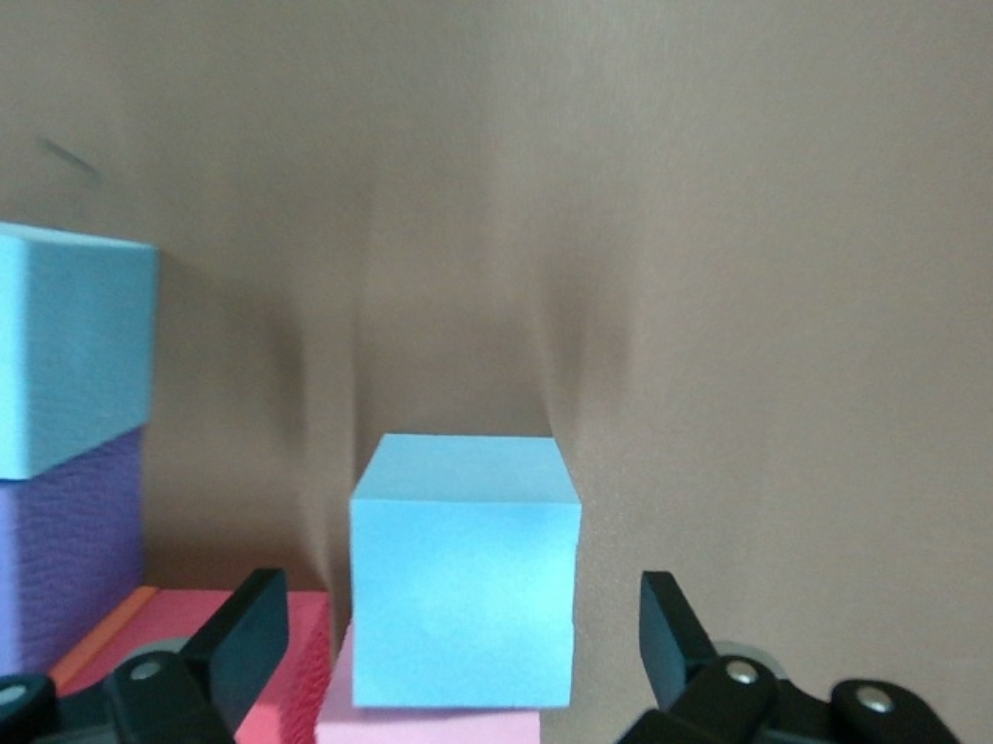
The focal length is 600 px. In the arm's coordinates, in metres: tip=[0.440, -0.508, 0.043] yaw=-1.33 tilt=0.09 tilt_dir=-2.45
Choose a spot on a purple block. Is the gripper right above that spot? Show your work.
Purple block: at (70, 543)
Where the gripper would land: (463, 605)
Error right in the image ≈ -0.113 m
Error up in the image ≈ 0.017 m
Image right, in the arm's axes = (cos(yaw), sin(yaw)) = (cos(-1.33), sin(-1.33)) = (0.238, -0.971)
Image up, in the arm's axes = (-sin(yaw), cos(yaw)) = (0.971, 0.238)
Move = error right × image right + error up × image up = -0.113 × (0.238, -0.971) + 0.017 × (0.971, 0.238) = (-0.010, 0.114) m
Target = tip + move = (0.440, -0.508) + (-0.010, 0.114) = (0.430, -0.394) m
Distance to move = √((-0.010)² + 0.114²) = 0.114 m
Lined up (within 0.02 m)? 0.114 ≥ 0.02, so no
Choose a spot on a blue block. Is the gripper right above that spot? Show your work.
Blue block: at (466, 526)
Where the gripper would land: (463, 605)
Error right in the image ≈ 0.002 m
Error up in the image ≈ 0.027 m
Image right, in the arm's axes = (cos(yaw), sin(yaw)) = (cos(-1.33), sin(-1.33)) = (0.238, -0.971)
Image up, in the arm's axes = (-sin(yaw), cos(yaw)) = (0.971, 0.238)
Move = error right × image right + error up × image up = 0.002 × (0.238, -0.971) + 0.027 × (0.971, 0.238) = (0.027, 0.004) m
Target = tip + move = (0.440, -0.508) + (0.027, 0.004) = (0.467, -0.504) m
Distance to move = √(0.027² + 0.004²) = 0.027 m
Lined up (within 0.02 m)? 0.027 ≥ 0.02, so no
